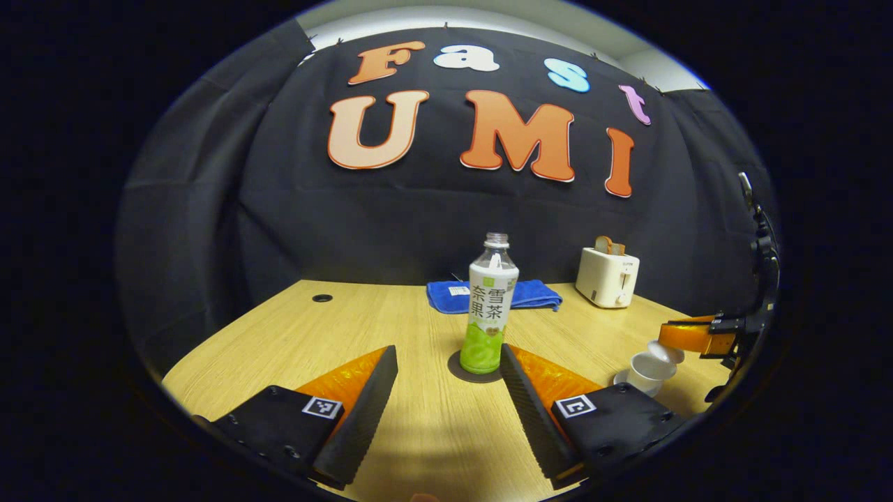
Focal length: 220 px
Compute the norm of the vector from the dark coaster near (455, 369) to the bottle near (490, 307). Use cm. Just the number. 15.3
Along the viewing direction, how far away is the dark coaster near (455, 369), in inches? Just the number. 12.5
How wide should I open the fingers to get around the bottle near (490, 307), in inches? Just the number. 2.1
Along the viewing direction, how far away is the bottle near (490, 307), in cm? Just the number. 26.4
